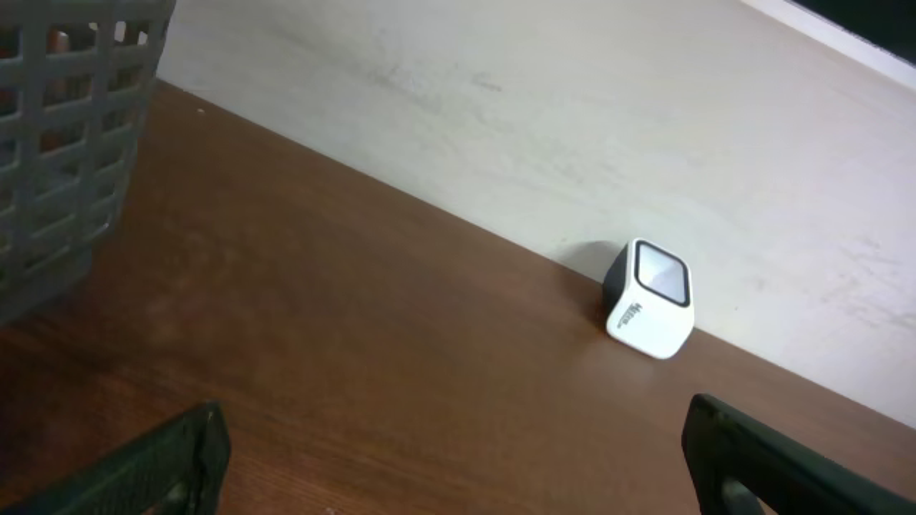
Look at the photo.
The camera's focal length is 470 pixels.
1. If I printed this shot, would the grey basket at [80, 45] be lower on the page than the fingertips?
no
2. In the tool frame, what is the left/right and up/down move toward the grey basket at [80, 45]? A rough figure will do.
left 162 millimetres and up 68 millimetres
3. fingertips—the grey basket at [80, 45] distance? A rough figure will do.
229 millimetres
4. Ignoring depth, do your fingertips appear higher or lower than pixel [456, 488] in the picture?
higher
